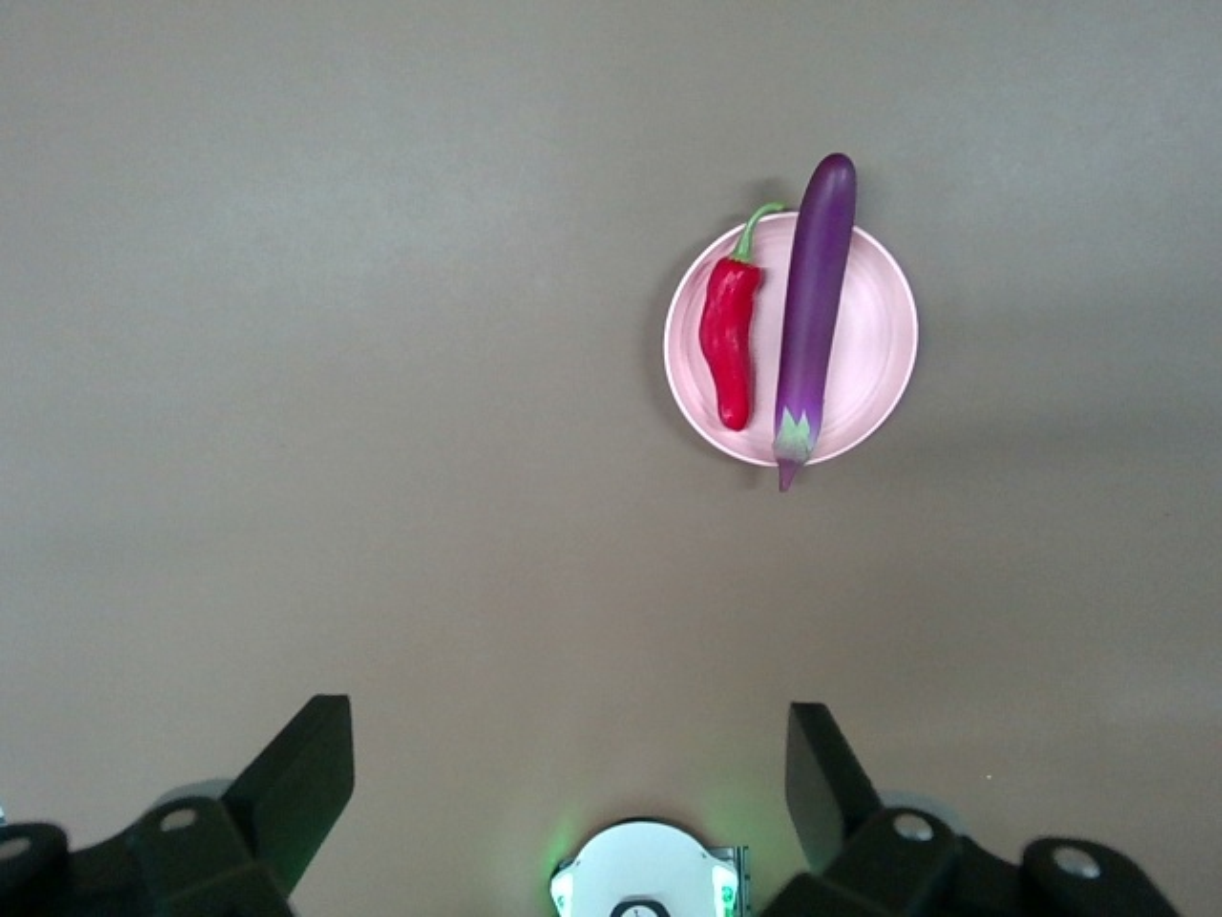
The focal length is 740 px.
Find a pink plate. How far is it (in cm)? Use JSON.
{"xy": [875, 325], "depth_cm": 59.4}
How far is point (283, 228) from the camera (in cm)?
59.1
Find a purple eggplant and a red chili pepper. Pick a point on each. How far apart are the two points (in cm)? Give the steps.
Purple eggplant: pixel (829, 205), depth ≈ 51.3 cm
Red chili pepper: pixel (736, 277), depth ≈ 54.7 cm
Difference in the image plane ≈ 7.3 cm
Depth difference = 54.7 - 51.3 = 3.4 cm
Distance = √(difference in the image plane² + depth difference²) = √(7.3² + 3.4²) = 8.1 cm
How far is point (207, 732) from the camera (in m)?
0.72
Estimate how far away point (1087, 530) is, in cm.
64.3
